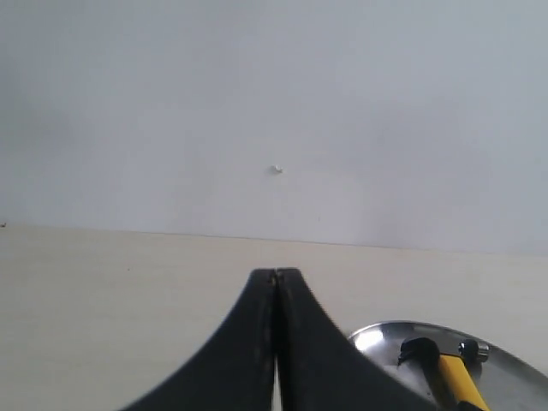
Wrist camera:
> The spot at pixel [114, 18] from the spot at pixel [247, 313], distance (m)? Reply in plain English.
Best guess: 0.563 meters.
> Report the depth value at the spot at pixel [247, 313]. (Unit: m) Reply in plain English.
Maybe 0.090 meters.
> camera to the spot at pixel [408, 179] distance pls
(Unit: m) Reply in plain English.
The camera is 0.717 meters from the spot at pixel [408, 179].
> camera to the spot at pixel [224, 66] distance pls
(Unit: m) Reply in plain English.
It's about 0.603 meters away.
> does the spot at pixel [114, 18] sit further than 1 meter away from the lens
(yes/no)
no
> So is the spot at pixel [379, 359] further from the camera than 0.3 meters, would you say? (yes/no)
yes
> which one is more distant the spot at pixel [86, 56] or the spot at pixel [82, 318]
Reply in plain English.
It would be the spot at pixel [86, 56].
